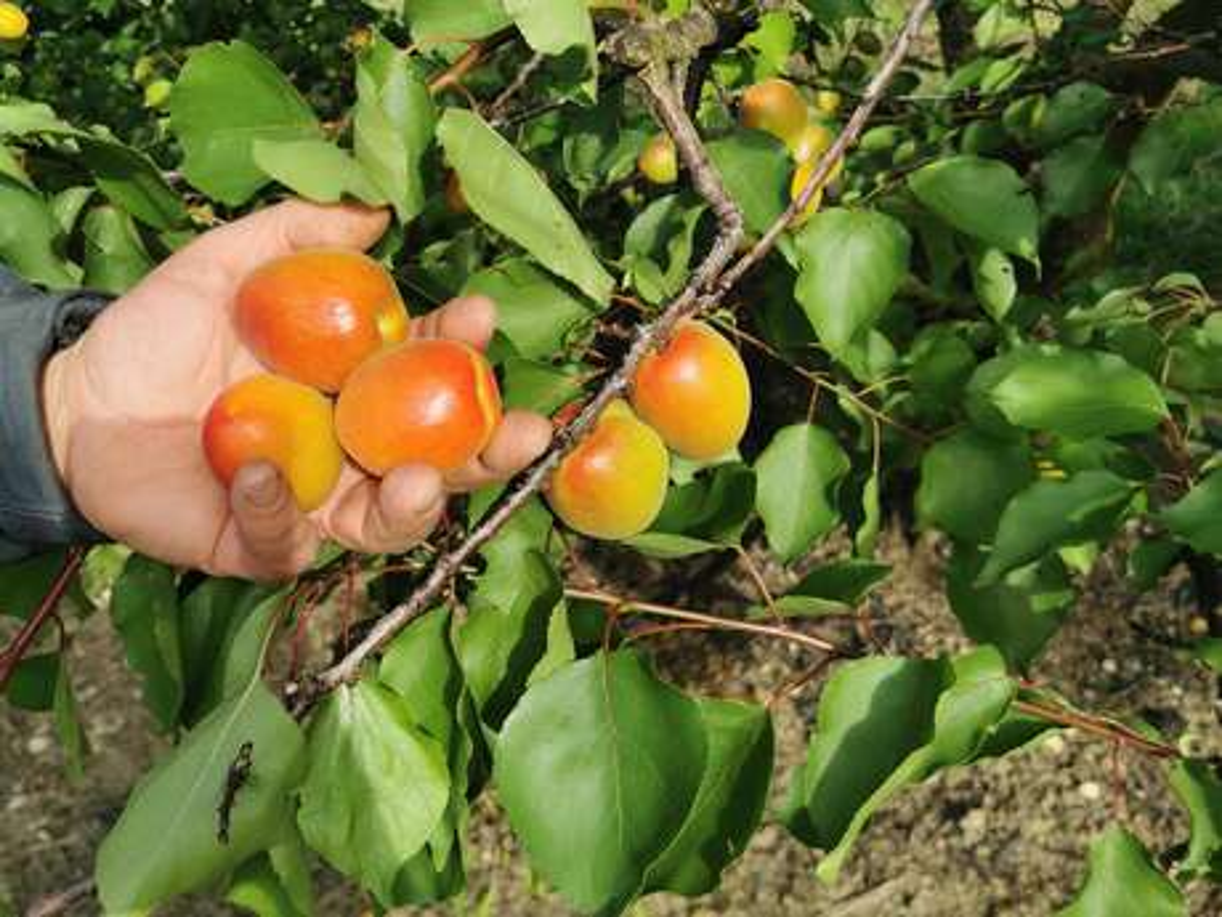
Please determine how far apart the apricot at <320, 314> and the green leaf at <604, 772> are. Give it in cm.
Somewhere around 16.5 cm.
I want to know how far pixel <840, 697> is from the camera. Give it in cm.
Close to 49.9 cm.
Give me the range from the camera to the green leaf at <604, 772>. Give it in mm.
About 488 mm from the camera.
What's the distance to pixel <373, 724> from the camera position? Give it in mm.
Maybe 498 mm.
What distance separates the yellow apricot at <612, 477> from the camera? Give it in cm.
Estimated at 55.0 cm.
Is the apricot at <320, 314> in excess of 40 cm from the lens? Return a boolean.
true
